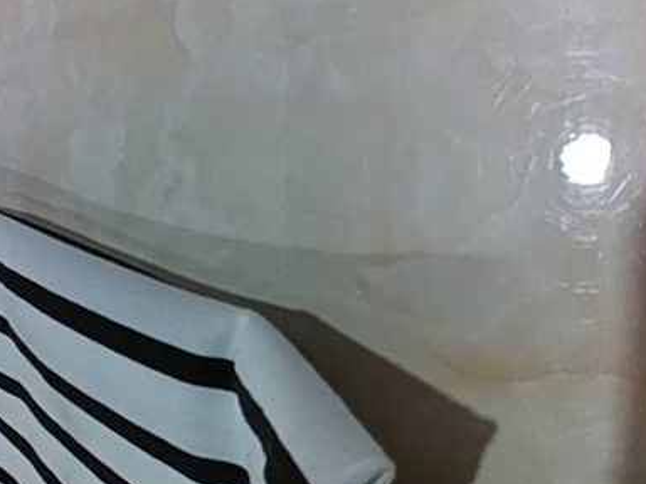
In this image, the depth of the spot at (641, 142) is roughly 0.07 m.
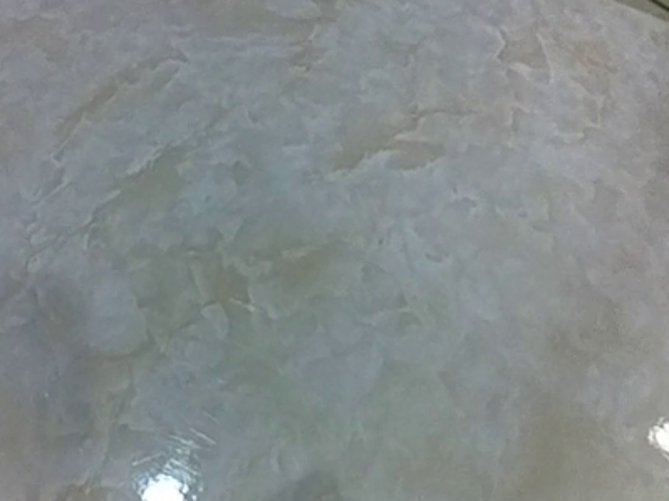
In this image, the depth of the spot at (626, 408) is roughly 0.19 m.
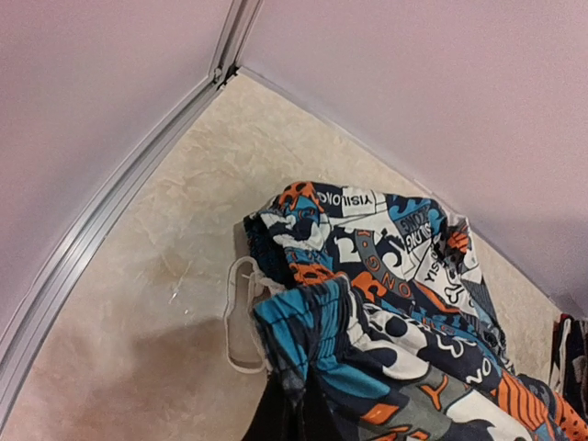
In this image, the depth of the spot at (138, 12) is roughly 0.18 m.
